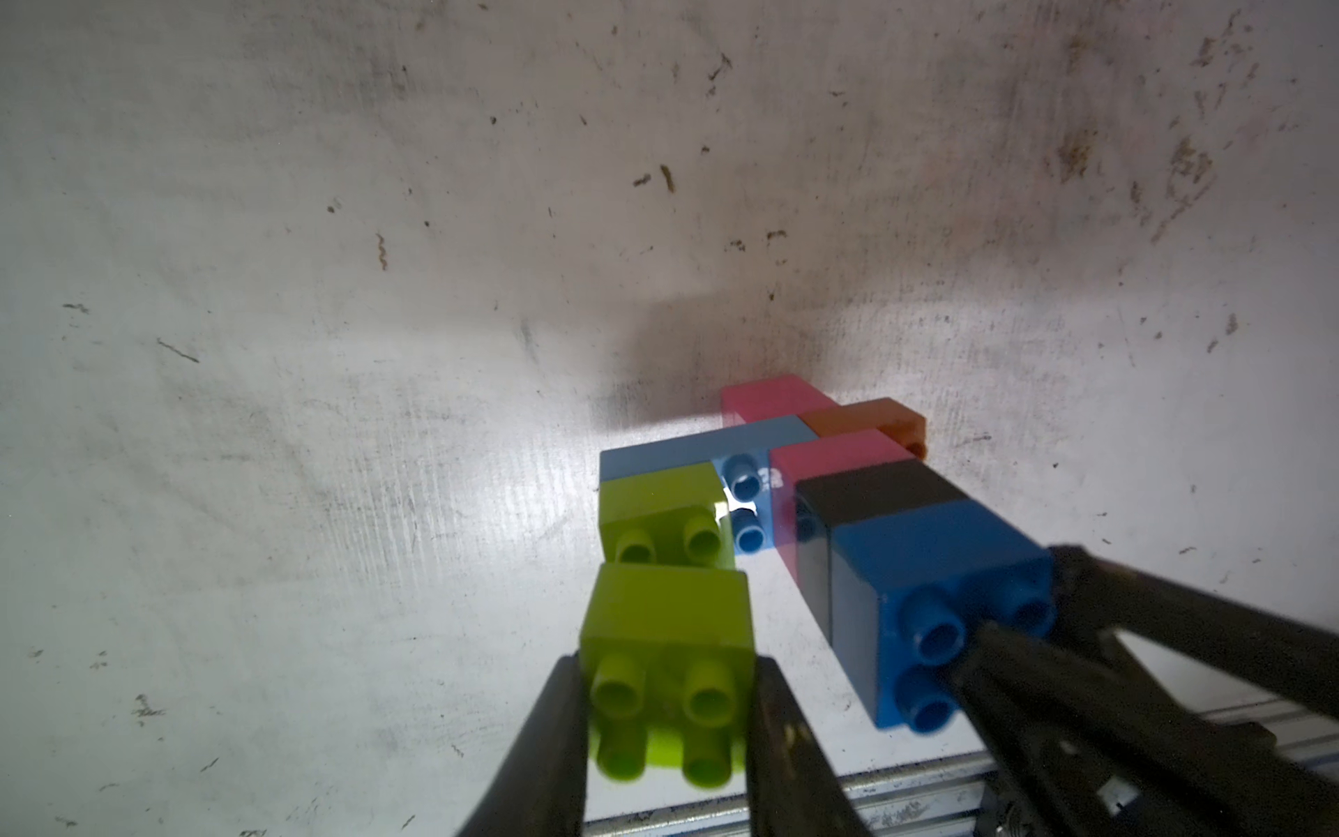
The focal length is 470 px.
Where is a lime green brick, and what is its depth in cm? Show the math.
Position in the image: (667, 629)
Edges: (582, 669), (752, 681)
Apparent span = sqrt((752 - 582)^2 + (681 - 669)^2) = 170 px
Physical span: about 3.1 cm
Depth = focal length * physical span / apparent span = 470 * 3.1 / 170 = 8.6 cm
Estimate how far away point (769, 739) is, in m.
0.072
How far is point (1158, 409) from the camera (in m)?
0.215
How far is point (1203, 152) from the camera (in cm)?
18.0
